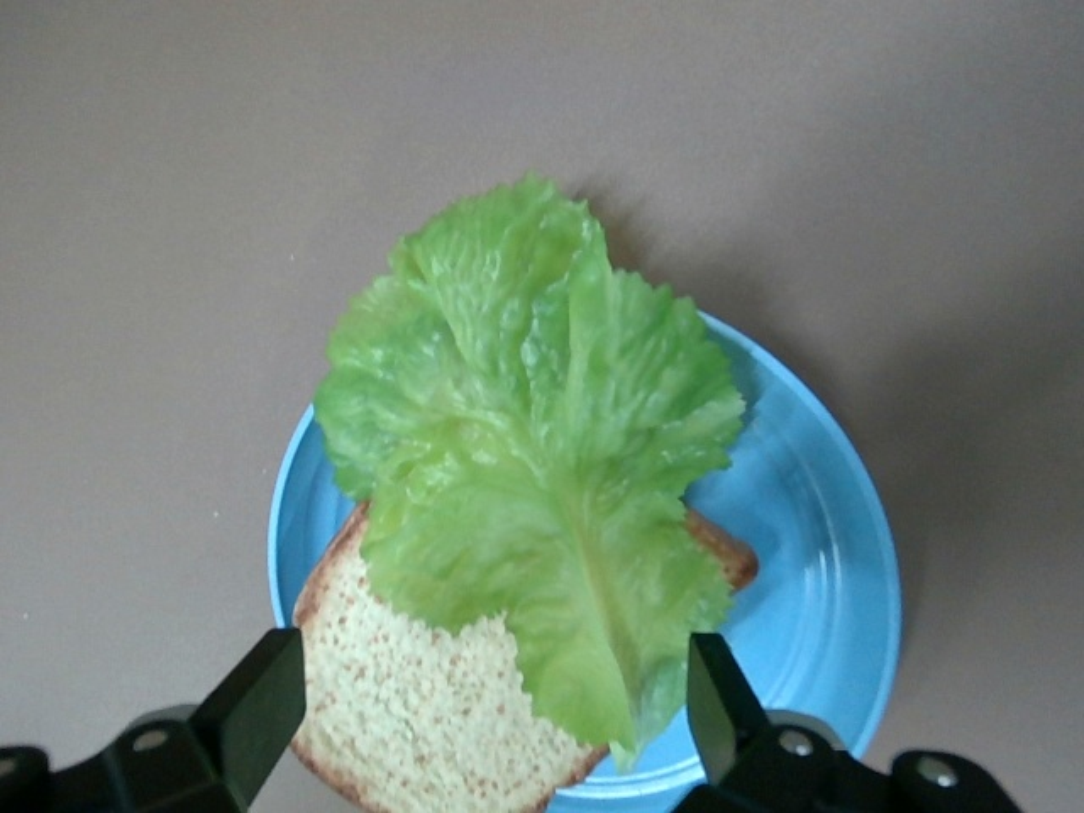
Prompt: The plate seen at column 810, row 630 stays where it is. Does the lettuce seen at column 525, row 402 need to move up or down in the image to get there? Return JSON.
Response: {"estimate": "down"}

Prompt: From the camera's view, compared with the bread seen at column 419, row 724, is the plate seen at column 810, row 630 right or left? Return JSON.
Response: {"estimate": "right"}

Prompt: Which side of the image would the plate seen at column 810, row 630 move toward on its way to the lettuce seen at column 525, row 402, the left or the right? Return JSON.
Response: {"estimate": "left"}

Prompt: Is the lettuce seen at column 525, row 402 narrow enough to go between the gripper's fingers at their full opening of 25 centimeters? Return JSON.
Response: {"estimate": true}

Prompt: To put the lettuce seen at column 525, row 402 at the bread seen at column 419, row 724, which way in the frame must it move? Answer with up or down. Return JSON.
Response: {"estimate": "down"}

